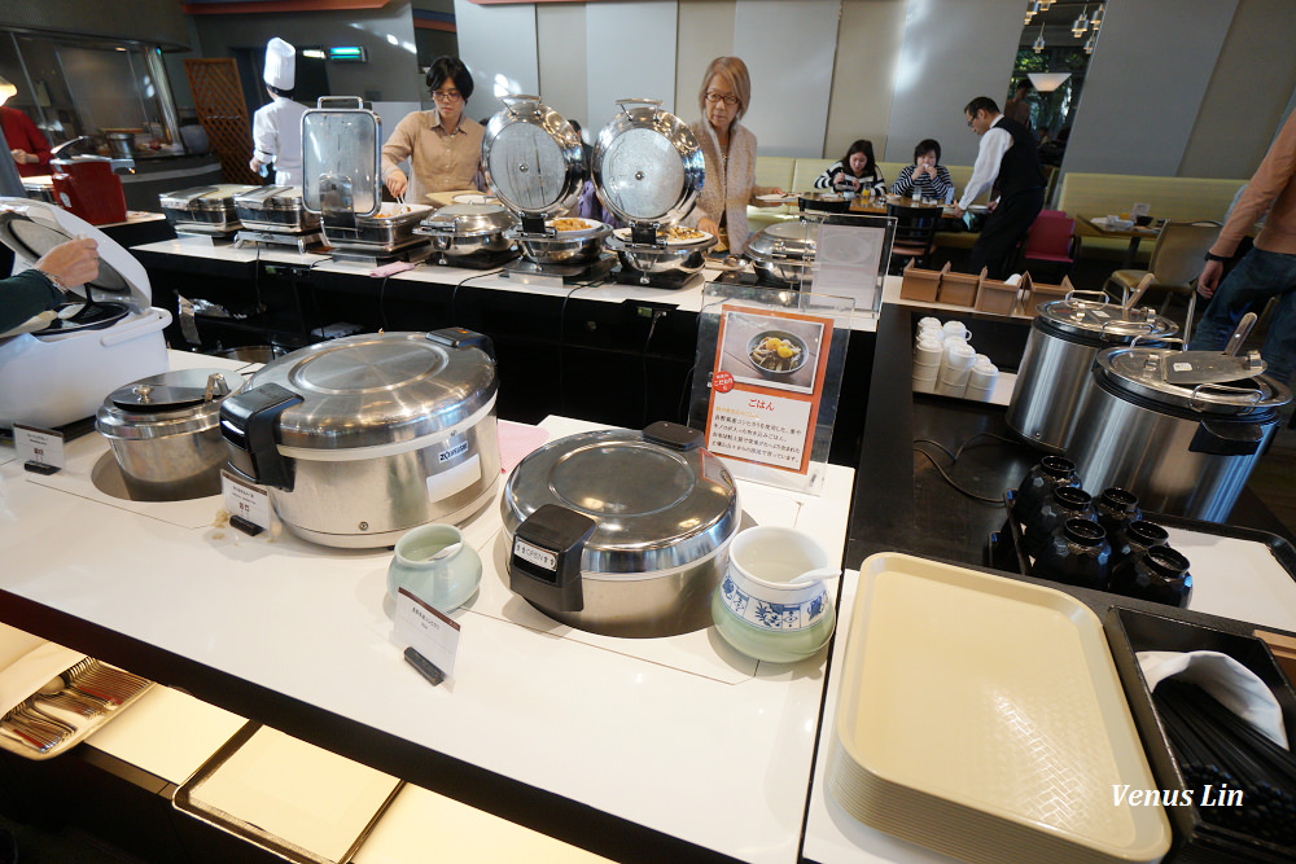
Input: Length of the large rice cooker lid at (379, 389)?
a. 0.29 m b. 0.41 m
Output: b.
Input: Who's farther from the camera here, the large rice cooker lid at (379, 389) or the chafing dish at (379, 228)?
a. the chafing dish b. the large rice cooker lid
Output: a.
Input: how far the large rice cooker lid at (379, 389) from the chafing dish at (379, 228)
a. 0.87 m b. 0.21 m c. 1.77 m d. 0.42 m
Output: c.
